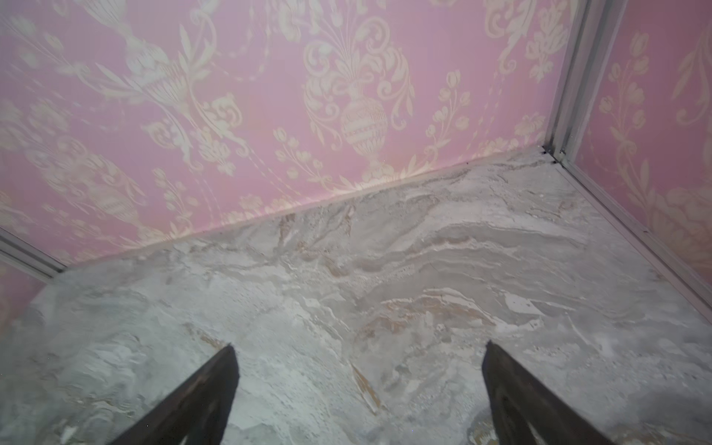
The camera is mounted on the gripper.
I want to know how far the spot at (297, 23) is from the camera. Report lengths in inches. Approx. 13.2 inches.
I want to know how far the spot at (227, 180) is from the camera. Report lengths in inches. Approx. 19.5 inches.
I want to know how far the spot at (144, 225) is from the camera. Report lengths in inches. Approx. 22.6 inches.
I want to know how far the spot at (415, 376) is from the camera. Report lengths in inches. Approx. 10.2 inches.
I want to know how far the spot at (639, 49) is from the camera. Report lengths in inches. Approx. 11.5 inches.
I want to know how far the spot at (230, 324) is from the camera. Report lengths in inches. Approx. 14.5 inches.
